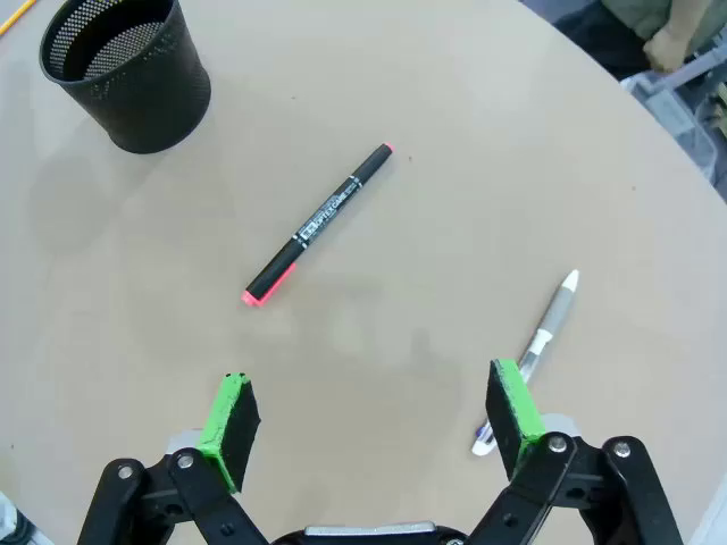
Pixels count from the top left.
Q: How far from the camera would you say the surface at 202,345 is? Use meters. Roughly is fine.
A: Around 0.23 meters
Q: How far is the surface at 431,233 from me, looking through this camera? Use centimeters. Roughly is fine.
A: Around 26 centimeters
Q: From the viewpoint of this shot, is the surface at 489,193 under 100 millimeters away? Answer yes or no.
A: No
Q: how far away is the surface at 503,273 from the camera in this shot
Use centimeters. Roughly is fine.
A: Around 26 centimeters
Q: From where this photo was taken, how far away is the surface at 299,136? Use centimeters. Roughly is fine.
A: Around 25 centimeters
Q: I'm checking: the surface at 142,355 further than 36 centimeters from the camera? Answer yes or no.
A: No
